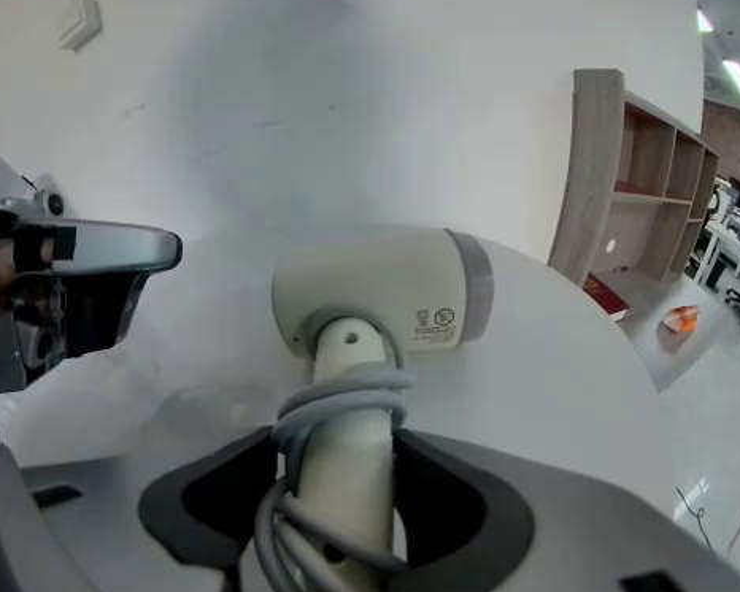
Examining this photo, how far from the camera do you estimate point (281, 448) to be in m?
0.08

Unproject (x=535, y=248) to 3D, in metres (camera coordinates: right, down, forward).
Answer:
(0.480, -0.142, 0.635)

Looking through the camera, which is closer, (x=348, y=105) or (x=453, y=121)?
(x=348, y=105)

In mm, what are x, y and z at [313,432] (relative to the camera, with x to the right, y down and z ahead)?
(-20, 50, 78)

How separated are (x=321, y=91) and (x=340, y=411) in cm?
49.7

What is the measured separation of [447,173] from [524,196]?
0.744 ft

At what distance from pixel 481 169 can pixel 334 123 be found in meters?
0.32

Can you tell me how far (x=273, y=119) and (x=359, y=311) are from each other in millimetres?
449

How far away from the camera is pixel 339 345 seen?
10.3 centimetres

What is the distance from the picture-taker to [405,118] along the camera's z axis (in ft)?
1.34

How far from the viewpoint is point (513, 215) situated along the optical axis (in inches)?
22.19

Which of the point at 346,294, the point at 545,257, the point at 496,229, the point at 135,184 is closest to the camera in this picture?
the point at 346,294

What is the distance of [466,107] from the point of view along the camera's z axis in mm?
406

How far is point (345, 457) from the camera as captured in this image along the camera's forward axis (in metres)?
0.07

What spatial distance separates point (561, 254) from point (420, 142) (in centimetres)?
51.8

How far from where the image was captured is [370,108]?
0.39m

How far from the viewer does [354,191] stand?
0.47 metres

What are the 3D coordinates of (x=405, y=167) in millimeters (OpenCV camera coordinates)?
(76, -261, 463)

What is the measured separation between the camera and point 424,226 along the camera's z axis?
1.787 feet

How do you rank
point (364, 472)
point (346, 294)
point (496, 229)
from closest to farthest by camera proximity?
point (364, 472) < point (346, 294) < point (496, 229)

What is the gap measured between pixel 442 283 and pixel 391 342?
3.6 centimetres

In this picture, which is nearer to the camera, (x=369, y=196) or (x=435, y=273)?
(x=435, y=273)

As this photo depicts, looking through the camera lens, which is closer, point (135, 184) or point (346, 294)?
point (346, 294)
